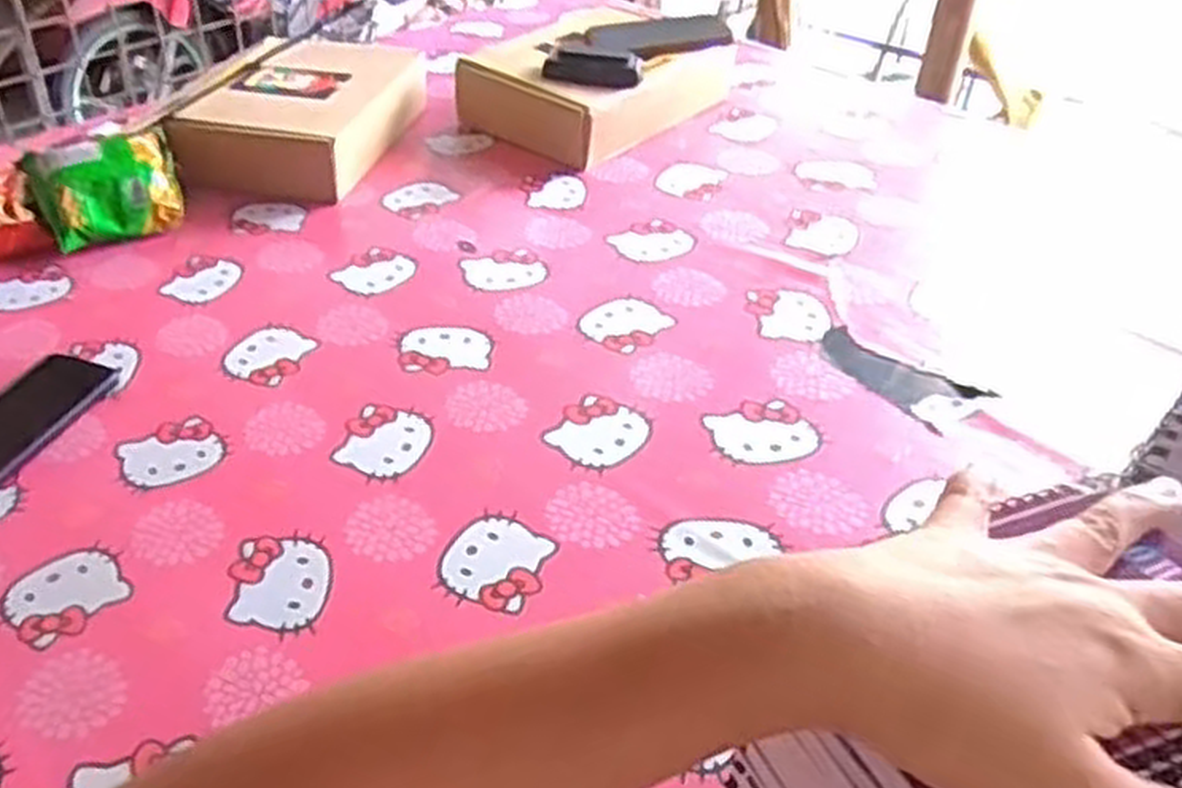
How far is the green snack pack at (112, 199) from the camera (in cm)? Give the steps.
Edge pixels: (33, 209), (175, 171)
Real size ~ 15.1 cm
Size in the image = sqrt((175 - 33)**2 + (209 - 171)**2) = 147 px
Focal length ~ 1060 px
Depth = focal length * real size / size in the image = 1060 * 15.1 / 147 = 108.9 cm
